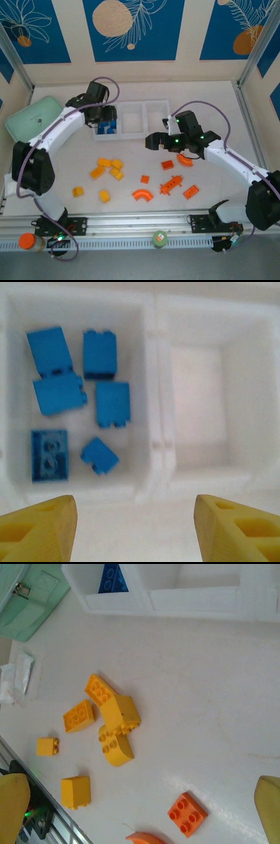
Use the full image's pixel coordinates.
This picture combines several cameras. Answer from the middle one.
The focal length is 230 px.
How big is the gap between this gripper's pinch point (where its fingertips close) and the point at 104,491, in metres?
0.11

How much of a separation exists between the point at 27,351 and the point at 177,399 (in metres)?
0.16

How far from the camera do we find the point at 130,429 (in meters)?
0.23

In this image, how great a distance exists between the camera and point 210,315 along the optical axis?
20.2cm

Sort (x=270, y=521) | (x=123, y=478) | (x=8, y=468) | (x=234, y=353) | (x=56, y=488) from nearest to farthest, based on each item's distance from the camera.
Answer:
(x=270, y=521)
(x=8, y=468)
(x=56, y=488)
(x=123, y=478)
(x=234, y=353)

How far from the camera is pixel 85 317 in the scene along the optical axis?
7.53 inches

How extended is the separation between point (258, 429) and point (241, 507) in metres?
0.17

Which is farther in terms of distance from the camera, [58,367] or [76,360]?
[76,360]

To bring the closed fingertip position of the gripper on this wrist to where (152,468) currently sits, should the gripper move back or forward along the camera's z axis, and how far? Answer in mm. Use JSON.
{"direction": "forward", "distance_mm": 81}

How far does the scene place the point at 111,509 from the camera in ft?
0.79

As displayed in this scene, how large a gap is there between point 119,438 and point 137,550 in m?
0.12

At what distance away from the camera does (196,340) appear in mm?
254

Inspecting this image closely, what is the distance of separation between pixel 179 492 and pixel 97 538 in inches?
3.92

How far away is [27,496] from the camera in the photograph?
181mm

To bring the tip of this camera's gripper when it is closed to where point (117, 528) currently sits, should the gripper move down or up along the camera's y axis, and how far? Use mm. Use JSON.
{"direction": "down", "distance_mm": 78}

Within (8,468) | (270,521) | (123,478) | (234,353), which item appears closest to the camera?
(270,521)

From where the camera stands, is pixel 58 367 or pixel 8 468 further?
pixel 58 367

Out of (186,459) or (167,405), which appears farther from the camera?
(186,459)

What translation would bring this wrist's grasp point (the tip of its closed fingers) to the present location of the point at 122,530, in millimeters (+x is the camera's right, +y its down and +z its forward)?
(-17, 81, 149)

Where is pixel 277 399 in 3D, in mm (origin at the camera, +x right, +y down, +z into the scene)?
(123, -20, 208)

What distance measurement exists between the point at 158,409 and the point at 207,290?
202mm

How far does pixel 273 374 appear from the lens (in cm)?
21.1

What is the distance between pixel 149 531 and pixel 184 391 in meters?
0.16

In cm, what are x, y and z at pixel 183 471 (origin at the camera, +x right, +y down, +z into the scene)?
(4.6, 5.3, 24.6)

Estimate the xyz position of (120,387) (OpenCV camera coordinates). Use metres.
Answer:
(-0.018, -0.032, 0.218)

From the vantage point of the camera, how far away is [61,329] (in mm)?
204

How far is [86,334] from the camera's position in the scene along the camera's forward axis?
0.693 feet
